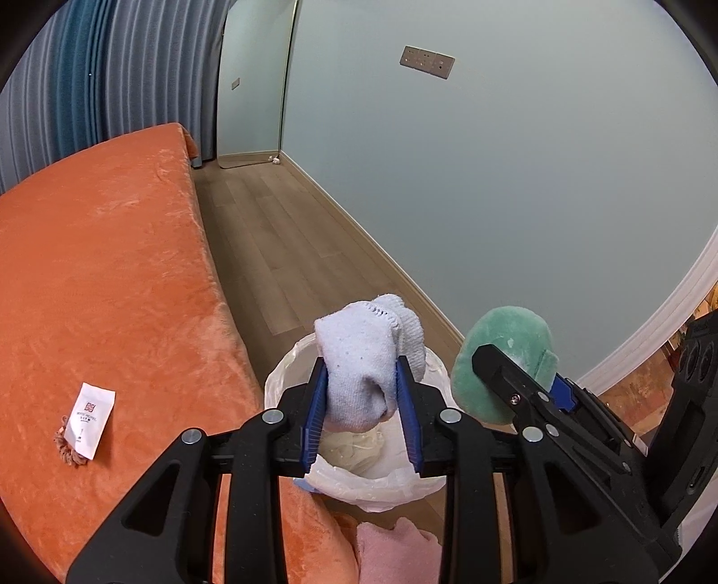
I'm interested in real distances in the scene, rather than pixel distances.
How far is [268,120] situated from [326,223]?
40.59 inches

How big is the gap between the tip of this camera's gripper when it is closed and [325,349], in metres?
0.028

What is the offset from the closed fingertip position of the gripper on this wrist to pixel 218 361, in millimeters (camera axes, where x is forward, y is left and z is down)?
(202, 191, 58)

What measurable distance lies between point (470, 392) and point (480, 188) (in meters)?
0.815

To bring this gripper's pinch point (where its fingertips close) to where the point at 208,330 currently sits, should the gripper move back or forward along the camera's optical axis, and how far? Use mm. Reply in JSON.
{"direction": "forward", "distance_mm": 228}

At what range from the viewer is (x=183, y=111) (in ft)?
3.937

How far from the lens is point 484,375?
0.130 m

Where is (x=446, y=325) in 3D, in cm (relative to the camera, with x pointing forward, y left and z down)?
(105.8, -34.5, 13.2)

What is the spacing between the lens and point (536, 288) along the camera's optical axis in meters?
0.727

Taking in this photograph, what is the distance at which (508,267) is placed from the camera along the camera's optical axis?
2.592 feet

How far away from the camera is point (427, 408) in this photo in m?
0.081

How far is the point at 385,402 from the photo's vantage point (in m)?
0.104

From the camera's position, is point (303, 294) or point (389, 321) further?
point (303, 294)

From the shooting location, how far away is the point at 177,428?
0.819ft

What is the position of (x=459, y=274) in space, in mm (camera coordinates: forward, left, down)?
(956, -363, -65)

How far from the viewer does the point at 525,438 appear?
61 mm

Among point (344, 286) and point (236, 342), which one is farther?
point (344, 286)

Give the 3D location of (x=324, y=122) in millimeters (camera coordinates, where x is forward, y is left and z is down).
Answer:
(1306, 190, -928)

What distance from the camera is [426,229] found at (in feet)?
3.333

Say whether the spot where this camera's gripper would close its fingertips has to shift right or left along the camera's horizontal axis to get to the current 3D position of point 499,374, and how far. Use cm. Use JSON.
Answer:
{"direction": "right", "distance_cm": 6.9}

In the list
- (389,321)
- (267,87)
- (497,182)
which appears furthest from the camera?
(267,87)

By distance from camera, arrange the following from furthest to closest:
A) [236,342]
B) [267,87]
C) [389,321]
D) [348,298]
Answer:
[267,87] → [348,298] → [236,342] → [389,321]

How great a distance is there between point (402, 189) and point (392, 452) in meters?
0.938

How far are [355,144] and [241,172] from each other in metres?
0.901

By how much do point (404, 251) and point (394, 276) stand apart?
0.130m

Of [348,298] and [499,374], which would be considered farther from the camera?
[348,298]

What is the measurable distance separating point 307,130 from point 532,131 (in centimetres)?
132.4
